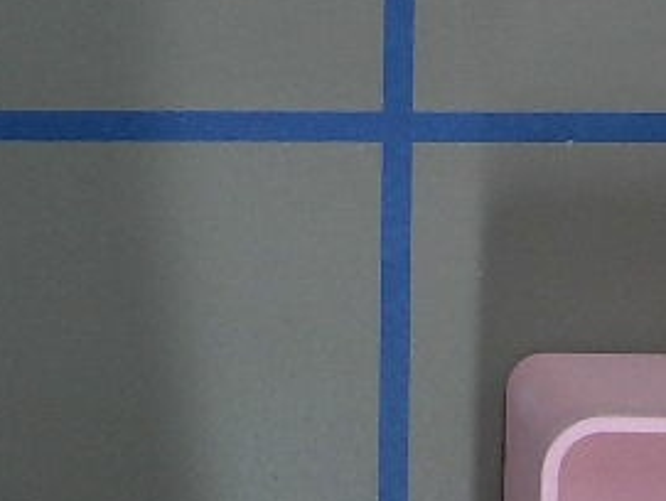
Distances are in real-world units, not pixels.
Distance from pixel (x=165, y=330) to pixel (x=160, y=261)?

Roughly 1in.

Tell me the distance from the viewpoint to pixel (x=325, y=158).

Roughly 15in.

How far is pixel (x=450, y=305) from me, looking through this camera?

Roughly 15in.

